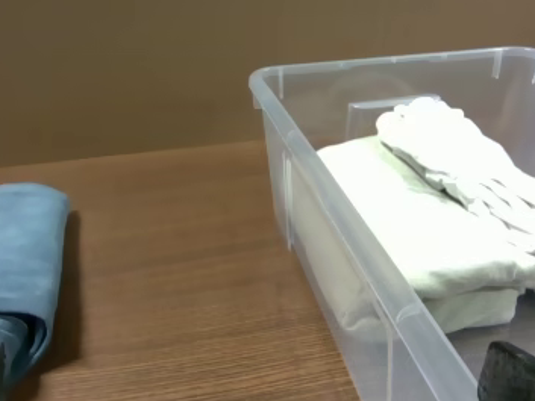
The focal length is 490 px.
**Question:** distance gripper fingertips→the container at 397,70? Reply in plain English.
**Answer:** From the end effector fingertips to the container at 397,70 it is 40.2 cm.

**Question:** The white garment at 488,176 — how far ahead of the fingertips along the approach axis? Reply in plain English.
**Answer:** Looking down the gripper's axis, the fingertips are behind the white garment at 488,176 by 23.4 cm.

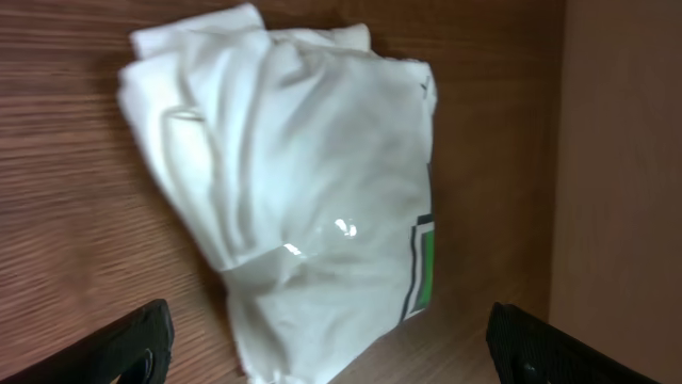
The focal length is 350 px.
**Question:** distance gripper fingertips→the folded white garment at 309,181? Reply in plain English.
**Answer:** From the end effector fingertips to the folded white garment it is 7.5 cm.

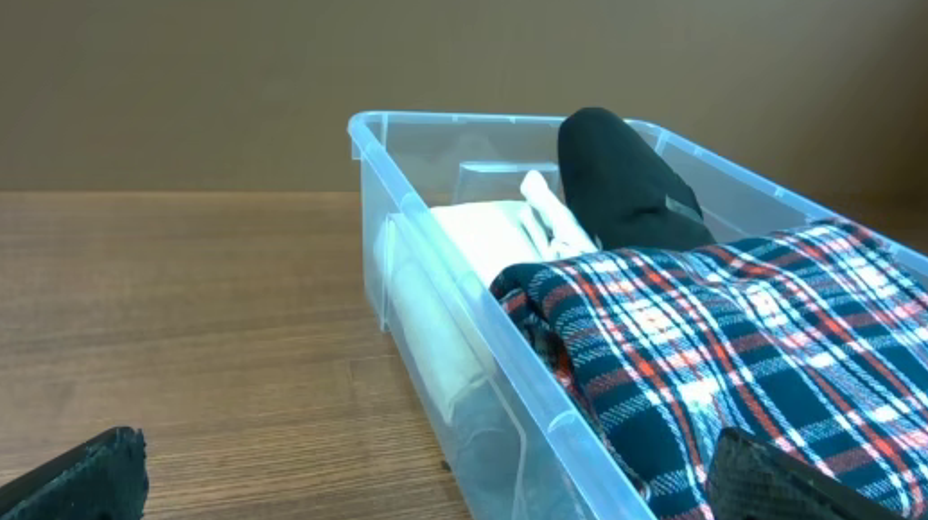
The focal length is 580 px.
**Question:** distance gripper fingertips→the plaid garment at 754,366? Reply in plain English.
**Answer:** From the end effector fingertips to the plaid garment at 754,366 it is 17.9 cm.

